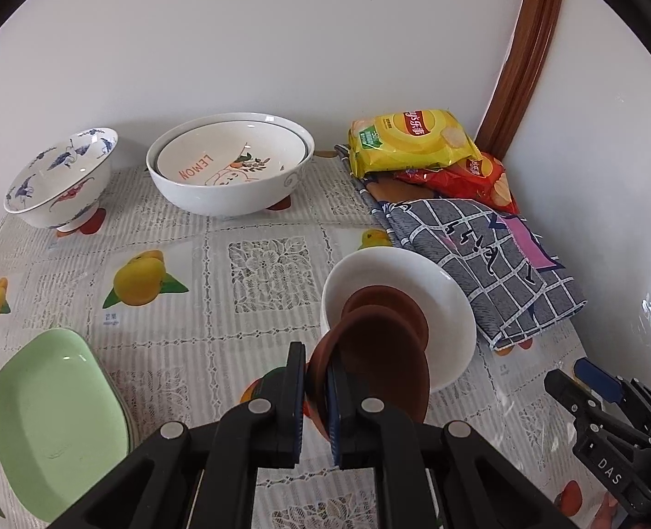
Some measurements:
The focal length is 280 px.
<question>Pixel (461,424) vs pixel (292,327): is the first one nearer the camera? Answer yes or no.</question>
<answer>yes</answer>
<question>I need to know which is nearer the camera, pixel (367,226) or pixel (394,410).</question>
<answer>pixel (394,410)</answer>
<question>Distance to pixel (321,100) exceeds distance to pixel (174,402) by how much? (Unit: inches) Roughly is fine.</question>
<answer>9</answer>
